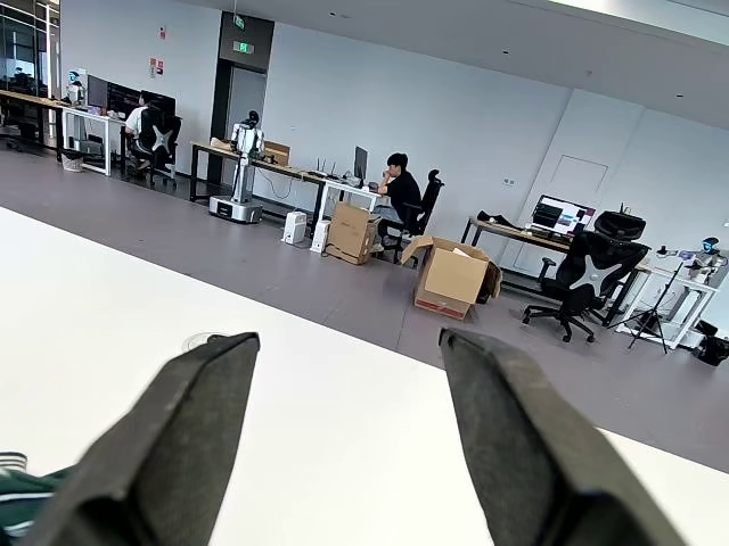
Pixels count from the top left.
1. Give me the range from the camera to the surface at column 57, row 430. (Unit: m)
0.256 m.
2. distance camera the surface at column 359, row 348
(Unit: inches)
18.3 in.
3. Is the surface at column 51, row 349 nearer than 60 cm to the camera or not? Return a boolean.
True
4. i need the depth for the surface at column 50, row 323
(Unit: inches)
14.0 in.
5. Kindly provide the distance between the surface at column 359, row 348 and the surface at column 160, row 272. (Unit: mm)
322 mm.
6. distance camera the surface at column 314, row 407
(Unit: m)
0.340 m.
